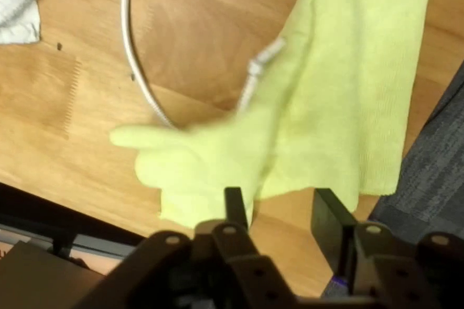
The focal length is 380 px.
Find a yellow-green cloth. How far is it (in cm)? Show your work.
Location: (315, 136)
Opposite edges: (174, 220), (421, 34)
Apparent size = sqrt((421 - 174)**2 + (220 - 34)**2) = 309 px
Actual size ~ 25.5 cm
Depth = focal length * actual size / apparent size = 380 * 25.5 / 309 = 31.4 cm
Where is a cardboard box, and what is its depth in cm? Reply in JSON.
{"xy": [29, 290], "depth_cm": 74.2}
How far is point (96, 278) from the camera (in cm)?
83.6
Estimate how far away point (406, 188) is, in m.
1.348
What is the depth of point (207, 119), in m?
0.331
